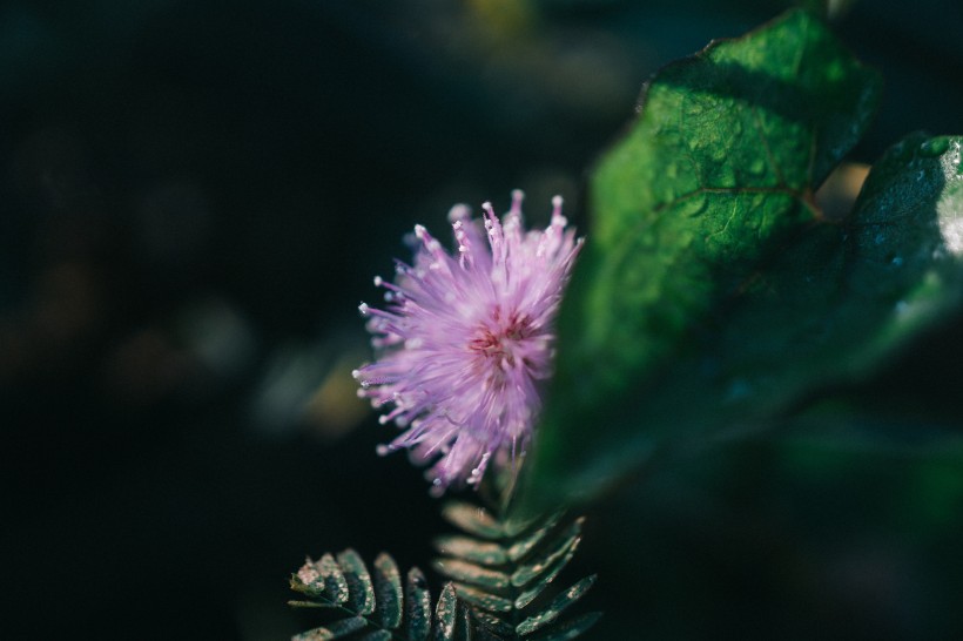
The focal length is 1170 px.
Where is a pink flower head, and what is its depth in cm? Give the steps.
Position in the image: (469, 341)
Edges: (426, 474), (520, 193)
Size in pixels = √((520 − 426)² + (474 − 193)²) = 296 px
Actual size ≈ 2.2 cm
Distance = focal length × actual size ÷ size in pixels = 1170 × 2.2 ÷ 296 = 8.7 cm
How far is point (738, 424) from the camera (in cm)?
5.8
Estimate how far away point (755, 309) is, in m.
0.065
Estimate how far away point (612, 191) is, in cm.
6.5
